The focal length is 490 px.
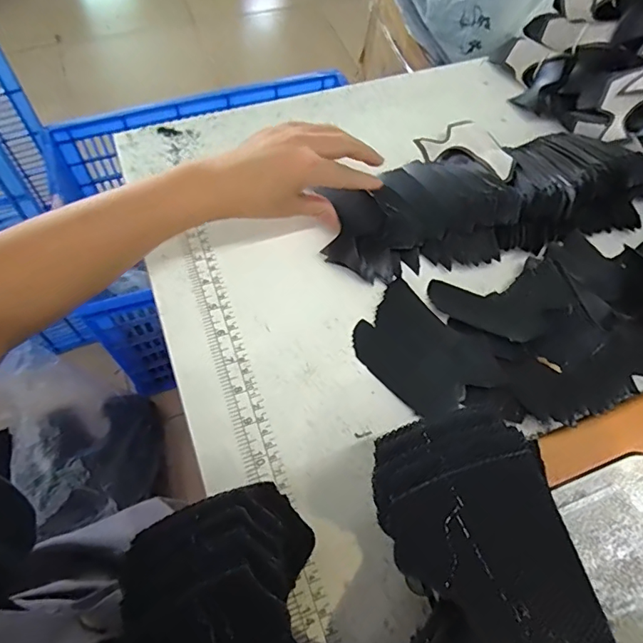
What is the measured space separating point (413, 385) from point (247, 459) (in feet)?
0.440

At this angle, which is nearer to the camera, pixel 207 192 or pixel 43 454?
pixel 207 192

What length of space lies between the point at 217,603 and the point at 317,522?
9.6cm

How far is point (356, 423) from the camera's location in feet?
1.176

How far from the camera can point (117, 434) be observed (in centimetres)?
95.2

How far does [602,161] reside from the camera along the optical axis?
427mm

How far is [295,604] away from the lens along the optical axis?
30.3 centimetres

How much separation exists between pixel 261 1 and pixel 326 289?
6.012ft

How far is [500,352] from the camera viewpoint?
375mm

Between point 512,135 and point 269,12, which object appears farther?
point 269,12

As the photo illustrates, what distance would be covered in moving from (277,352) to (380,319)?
8.7 cm

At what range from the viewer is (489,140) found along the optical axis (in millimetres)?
462

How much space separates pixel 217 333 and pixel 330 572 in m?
0.189

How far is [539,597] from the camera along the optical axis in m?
0.229

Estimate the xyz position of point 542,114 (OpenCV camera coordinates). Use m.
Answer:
(0.230, -0.215, 0.509)

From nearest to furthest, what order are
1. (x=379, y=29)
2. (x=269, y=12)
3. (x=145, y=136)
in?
(x=145, y=136), (x=379, y=29), (x=269, y=12)

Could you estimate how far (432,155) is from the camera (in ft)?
1.586

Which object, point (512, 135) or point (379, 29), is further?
point (379, 29)

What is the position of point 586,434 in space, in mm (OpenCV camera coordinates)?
(188, 80, 347)

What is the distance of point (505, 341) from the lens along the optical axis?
37.7 centimetres

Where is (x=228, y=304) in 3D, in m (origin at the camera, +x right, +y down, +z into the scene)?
(-0.077, -0.014, 0.402)

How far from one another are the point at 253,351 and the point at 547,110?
396 mm

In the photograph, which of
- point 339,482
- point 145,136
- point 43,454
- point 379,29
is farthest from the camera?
point 379,29
